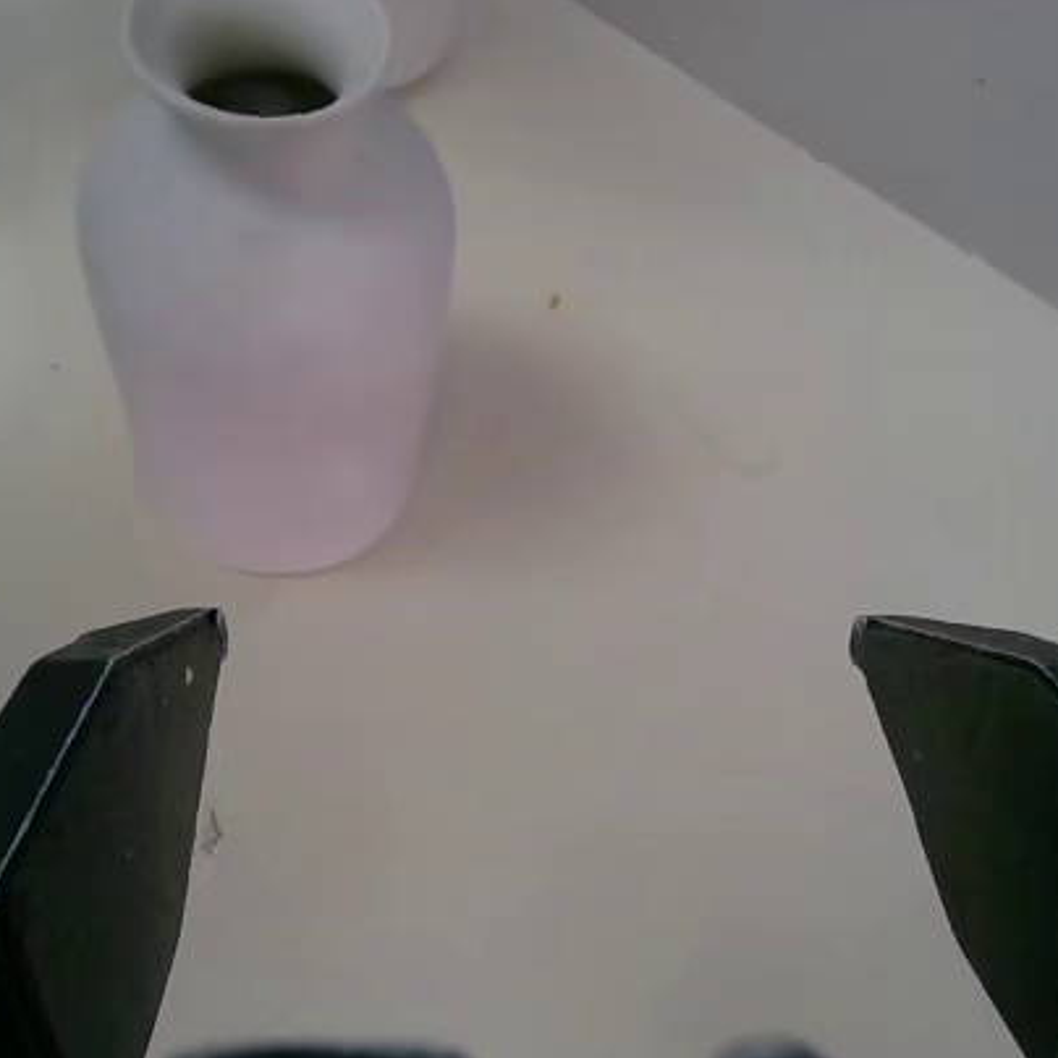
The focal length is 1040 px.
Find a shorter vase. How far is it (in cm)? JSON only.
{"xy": [271, 305], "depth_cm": 19.2}
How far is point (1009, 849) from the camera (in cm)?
7.8
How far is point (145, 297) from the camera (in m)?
0.199
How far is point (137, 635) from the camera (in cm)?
9.1
